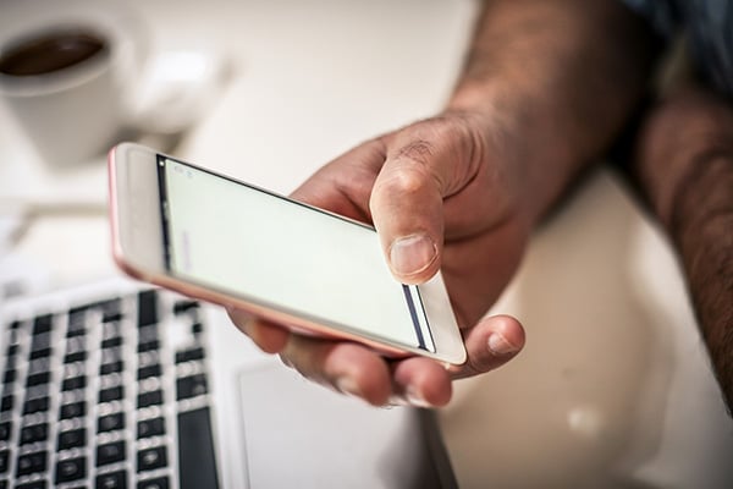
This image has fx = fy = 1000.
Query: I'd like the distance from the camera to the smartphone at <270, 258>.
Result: 12.7 inches.
